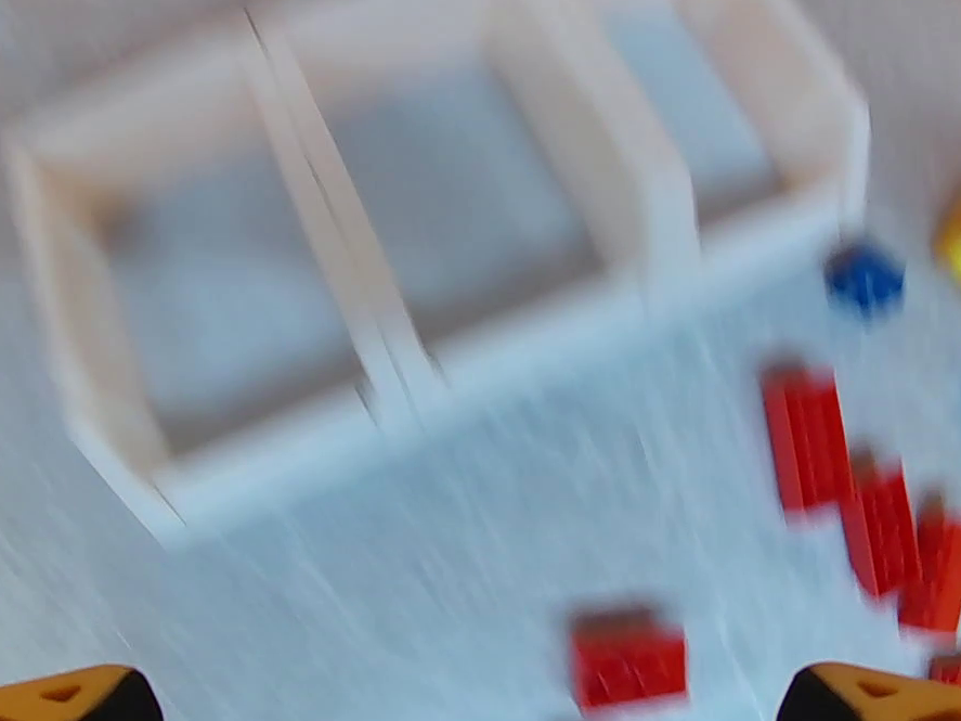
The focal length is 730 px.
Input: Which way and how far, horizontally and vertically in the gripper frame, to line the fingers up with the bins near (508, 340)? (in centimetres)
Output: right by 3.6 centimetres, down by 4.6 centimetres
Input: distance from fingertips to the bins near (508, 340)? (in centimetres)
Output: 20.3 centimetres
